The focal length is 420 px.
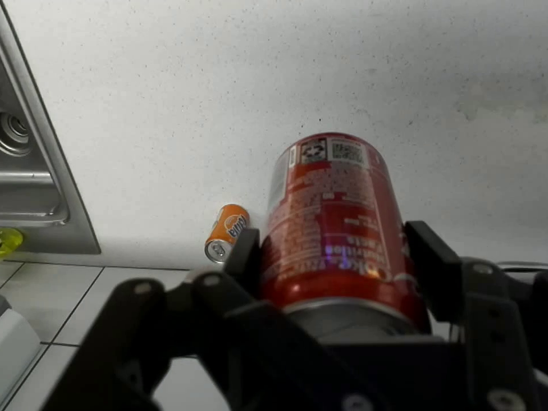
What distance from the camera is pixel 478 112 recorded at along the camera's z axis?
58.6cm

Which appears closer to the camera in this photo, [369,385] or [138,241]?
[369,385]

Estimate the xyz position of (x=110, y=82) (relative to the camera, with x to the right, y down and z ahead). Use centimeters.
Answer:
(-25.7, -19.3, 64.4)

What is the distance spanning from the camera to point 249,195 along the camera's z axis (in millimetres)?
727

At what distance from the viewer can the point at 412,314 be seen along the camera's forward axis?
0.119 meters

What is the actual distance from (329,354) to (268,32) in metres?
0.552

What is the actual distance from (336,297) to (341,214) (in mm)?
32

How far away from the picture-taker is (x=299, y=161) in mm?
168

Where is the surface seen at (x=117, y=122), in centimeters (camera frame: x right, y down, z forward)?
(-26.0, -13.8, 68.3)

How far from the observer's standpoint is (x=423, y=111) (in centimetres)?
59.6

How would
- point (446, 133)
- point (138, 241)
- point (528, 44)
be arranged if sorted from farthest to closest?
point (138, 241) > point (446, 133) > point (528, 44)

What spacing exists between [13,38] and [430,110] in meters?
0.637

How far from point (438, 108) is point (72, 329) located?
2.330ft

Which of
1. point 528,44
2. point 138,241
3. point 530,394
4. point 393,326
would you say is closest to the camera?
point 530,394

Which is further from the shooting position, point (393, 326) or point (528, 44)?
point (528, 44)

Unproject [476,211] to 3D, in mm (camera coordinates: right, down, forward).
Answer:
(319, 10, 681)

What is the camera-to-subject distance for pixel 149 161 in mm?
716

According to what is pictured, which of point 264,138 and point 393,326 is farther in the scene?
point 264,138

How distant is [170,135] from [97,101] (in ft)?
0.426

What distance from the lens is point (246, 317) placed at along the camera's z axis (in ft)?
0.321

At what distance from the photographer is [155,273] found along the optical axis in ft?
2.785

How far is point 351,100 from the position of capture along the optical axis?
23.76 inches

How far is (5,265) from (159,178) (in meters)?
0.469
